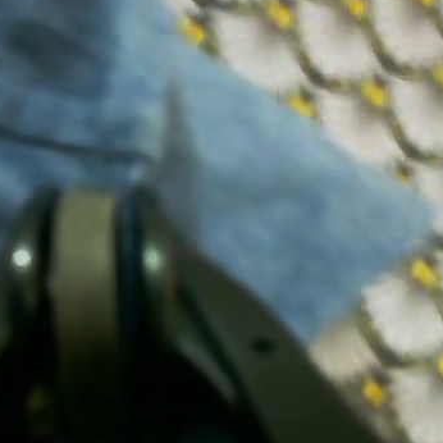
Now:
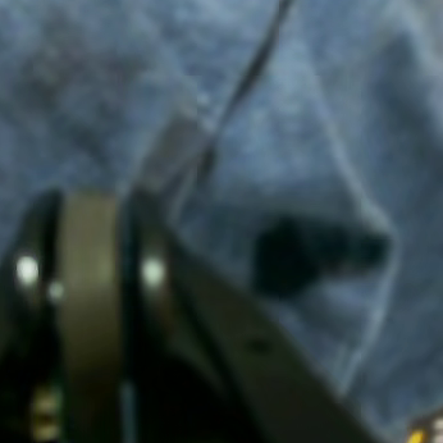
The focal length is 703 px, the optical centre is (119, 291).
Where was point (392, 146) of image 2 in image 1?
hidden
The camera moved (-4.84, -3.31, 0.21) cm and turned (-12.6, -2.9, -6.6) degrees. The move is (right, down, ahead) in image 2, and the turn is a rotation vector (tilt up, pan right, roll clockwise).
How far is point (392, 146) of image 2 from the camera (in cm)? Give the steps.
In image 1: hidden, so can't triangulate
Estimated depth: about 12.9 cm
